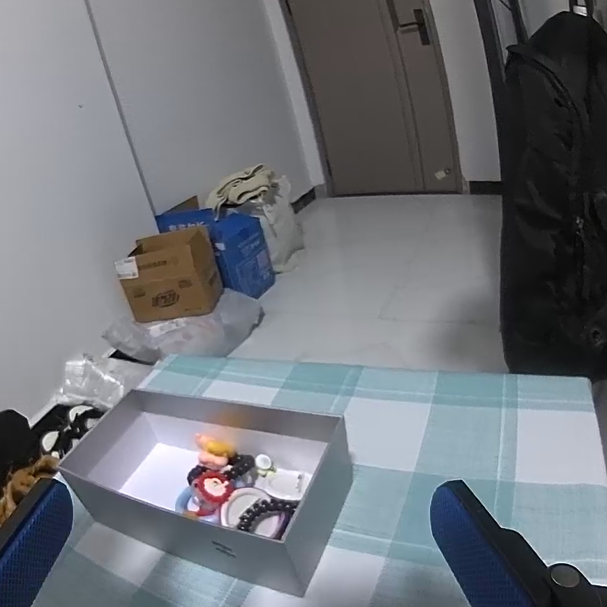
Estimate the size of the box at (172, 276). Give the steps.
True span ≈ 28.9 cm
Edge pixels: (123, 288), (216, 266)
Span in the image = sqrt((216 - 123)^2 + (288 - 266)^2) = 96 px
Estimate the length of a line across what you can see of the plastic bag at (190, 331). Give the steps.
True span ≈ 46.3 cm
Edge pixels: (119, 350), (262, 313)
Span in the image = sqrt((262 - 119)^2 + (350 - 313)^2) = 148 px
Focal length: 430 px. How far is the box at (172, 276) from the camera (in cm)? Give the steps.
Depth = focal length * true span / span in the image = 430 * 28.9 / 96 = 129.4 cm
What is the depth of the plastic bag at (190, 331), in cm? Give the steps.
Depth = focal length * true span / span in the image = 430 * 46.3 / 148 = 134.5 cm
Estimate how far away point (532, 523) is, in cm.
21.1
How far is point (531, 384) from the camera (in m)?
0.31
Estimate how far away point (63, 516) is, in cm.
9.2
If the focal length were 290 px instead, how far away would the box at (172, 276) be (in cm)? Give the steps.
Depth = focal length * true span / span in the image = 290 * 28.9 / 96 = 87.3 cm
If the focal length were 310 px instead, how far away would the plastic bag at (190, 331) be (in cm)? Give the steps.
Depth = focal length * true span / span in the image = 310 * 46.3 / 148 = 97.0 cm
